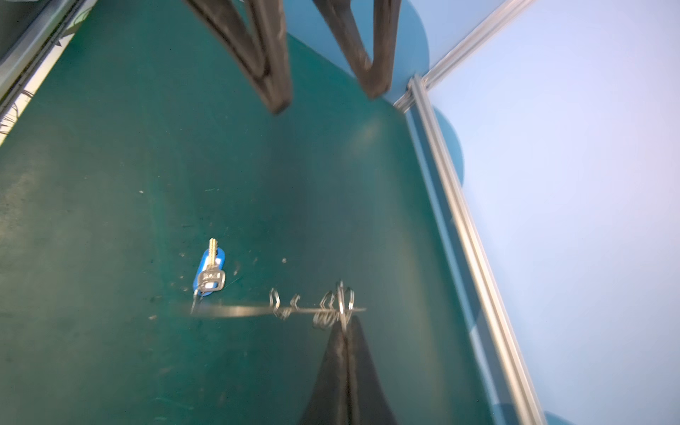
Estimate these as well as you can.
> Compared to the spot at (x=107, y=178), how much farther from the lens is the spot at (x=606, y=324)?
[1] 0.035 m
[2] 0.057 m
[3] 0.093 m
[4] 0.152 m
[4]
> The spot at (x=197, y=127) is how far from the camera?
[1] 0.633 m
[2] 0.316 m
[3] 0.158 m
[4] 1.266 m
[2]
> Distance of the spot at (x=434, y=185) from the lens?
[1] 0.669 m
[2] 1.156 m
[1]
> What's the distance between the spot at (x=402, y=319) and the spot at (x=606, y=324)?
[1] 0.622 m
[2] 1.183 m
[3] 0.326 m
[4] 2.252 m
[3]
